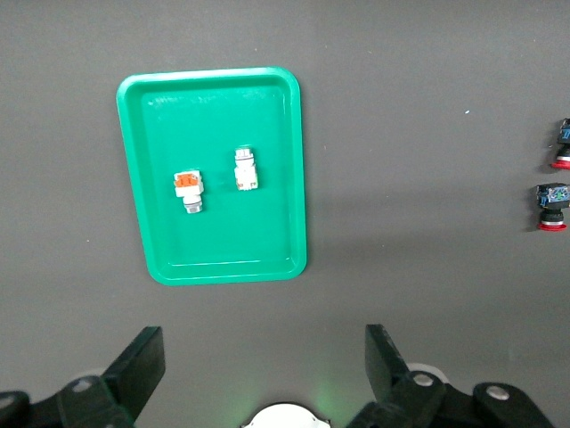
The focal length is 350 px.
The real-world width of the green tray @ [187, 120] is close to 262 millimetres.
